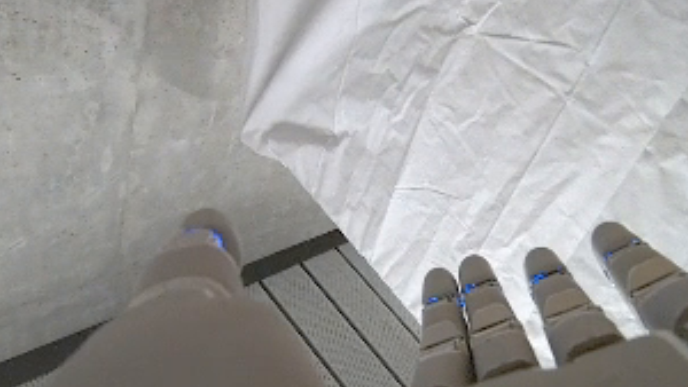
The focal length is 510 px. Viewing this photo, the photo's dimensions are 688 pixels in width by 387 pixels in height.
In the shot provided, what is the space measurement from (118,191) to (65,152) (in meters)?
0.18

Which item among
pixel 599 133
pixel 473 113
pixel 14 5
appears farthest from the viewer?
pixel 14 5

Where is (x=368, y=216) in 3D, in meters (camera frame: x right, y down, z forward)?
(0.050, 0.045, 1.005)

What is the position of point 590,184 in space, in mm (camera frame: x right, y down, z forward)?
(339, -10, 675)

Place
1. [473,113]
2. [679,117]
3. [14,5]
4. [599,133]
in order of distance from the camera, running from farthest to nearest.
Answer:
[14,5]
[473,113]
[599,133]
[679,117]

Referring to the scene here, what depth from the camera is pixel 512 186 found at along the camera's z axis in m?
0.76

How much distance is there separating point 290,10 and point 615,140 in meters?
0.69

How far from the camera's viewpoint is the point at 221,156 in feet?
4.89

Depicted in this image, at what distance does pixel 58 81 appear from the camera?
1.05m

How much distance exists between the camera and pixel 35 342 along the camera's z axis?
4.787 feet

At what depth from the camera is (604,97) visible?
646 mm

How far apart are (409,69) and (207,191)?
86.2cm

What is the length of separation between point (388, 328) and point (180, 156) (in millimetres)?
967

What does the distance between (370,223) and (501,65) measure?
38.7 centimetres

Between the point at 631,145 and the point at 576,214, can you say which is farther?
the point at 576,214

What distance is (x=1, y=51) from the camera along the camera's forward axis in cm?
95.7

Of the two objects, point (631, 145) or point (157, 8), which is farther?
point (157, 8)

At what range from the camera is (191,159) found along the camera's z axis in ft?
4.66

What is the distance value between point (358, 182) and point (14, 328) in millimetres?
1014

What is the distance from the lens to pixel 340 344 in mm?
1772

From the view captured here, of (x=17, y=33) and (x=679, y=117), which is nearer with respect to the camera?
(x=679, y=117)

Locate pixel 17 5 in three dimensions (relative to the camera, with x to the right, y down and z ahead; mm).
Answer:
(-541, -282, 929)

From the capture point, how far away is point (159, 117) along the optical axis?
1266mm
